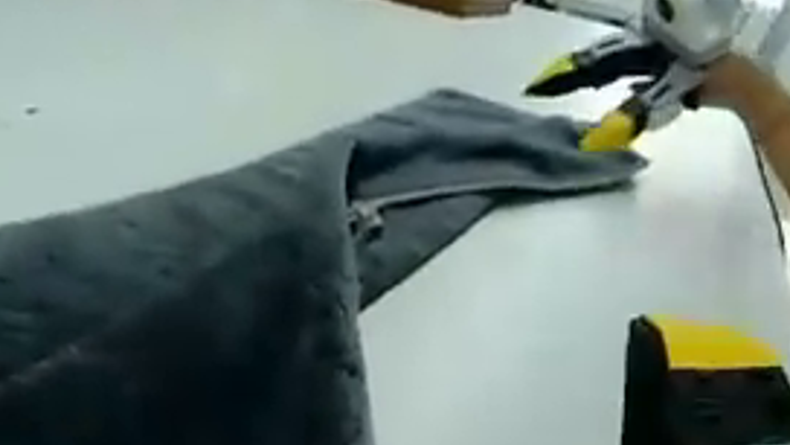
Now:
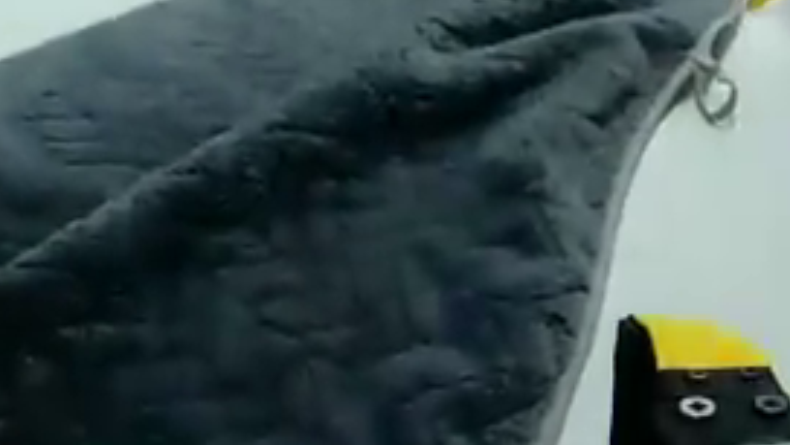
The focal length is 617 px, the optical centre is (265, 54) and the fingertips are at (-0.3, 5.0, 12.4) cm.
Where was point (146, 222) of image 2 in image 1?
[81, 381]
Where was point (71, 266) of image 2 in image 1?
[9, 411]
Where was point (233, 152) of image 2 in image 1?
[166, 337]
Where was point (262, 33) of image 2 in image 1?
[205, 249]
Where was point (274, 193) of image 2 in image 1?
[200, 369]
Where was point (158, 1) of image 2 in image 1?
[111, 204]
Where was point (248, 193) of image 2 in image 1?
[177, 366]
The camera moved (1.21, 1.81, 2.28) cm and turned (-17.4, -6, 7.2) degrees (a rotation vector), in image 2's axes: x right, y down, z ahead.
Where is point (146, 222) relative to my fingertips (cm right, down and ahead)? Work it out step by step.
Match in image 1: (81, 381)
Lens distortion: too large to triangulate
Estimated depth: about 20.4 cm
Right of the camera: about -4.1 cm
Down from the camera: about 5.8 cm
Offset = (right, down, depth) - fingertips = (-4.1, 5.8, 20.4) - (-0.3, 5.0, 12.4) = (-3.8, 0.8, 8.0) cm
Between the fingers? no
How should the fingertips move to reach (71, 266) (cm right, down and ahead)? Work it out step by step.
Match in image 1: (9, 411)
Lens distortion: too large to triangulate
Estimated depth: about 18.8 cm
Right of the camera: about -6.4 cm
Down from the camera: about 7.0 cm
Offset = (right, down, depth) - fingertips = (-6.4, 7.0, 18.8) - (-0.3, 5.0, 12.4) = (-6.1, 2.0, 6.4) cm
Between the fingers? no
